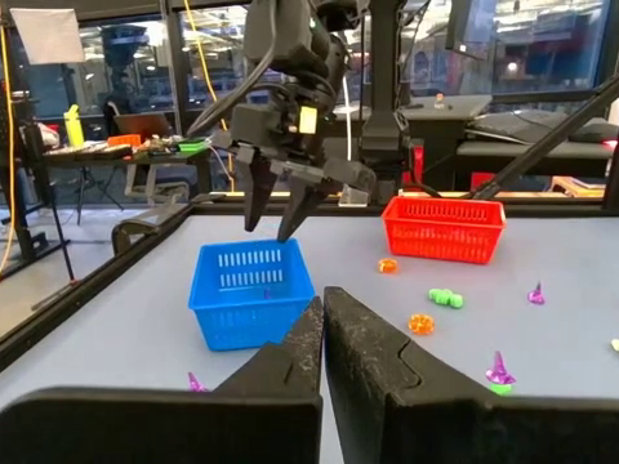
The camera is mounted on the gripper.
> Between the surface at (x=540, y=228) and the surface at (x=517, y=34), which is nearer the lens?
surface at (x=540, y=228)
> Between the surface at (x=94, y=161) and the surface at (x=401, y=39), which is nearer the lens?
surface at (x=401, y=39)
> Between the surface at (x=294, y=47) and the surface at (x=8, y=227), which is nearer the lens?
surface at (x=294, y=47)
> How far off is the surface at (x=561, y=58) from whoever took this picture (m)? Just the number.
2.99
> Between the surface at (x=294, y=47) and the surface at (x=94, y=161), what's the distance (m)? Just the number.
1.91
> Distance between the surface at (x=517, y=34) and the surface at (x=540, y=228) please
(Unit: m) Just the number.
2.84
